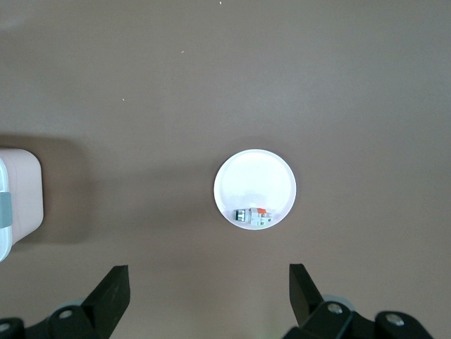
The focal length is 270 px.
Prompt: Can I get the width of the plate at (x=256, y=178)?
Response: 18.6 cm

Prompt: Measure the straight-line distance from the plate at (x=256, y=178) to the white box at (x=21, y=176).
Response: 48.8 cm

